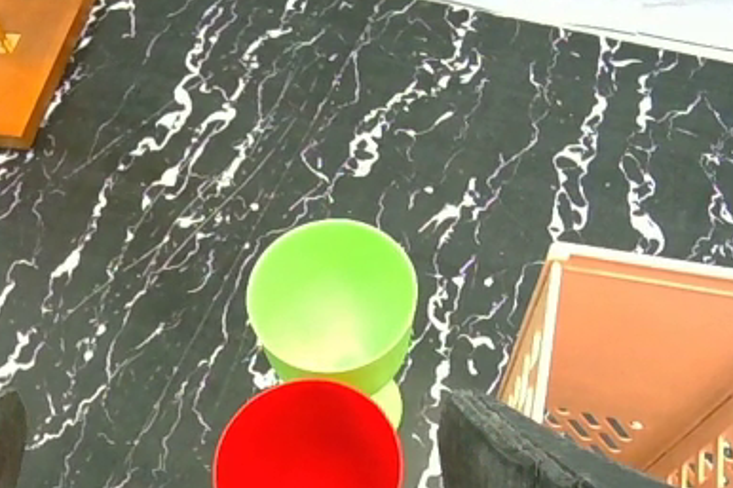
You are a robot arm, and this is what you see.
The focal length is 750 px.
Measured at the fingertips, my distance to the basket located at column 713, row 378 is 21.9 cm.
